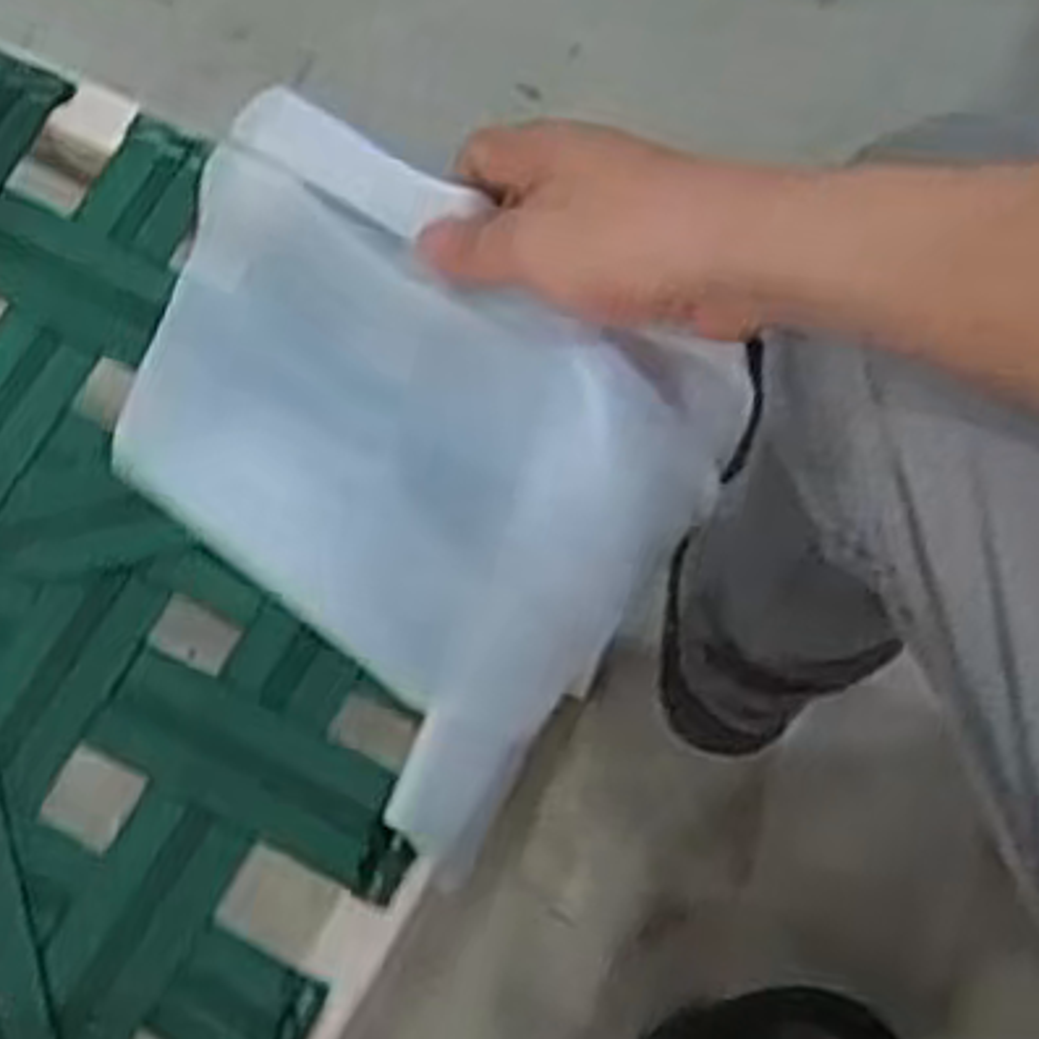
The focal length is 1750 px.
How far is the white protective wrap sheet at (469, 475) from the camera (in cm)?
65.0
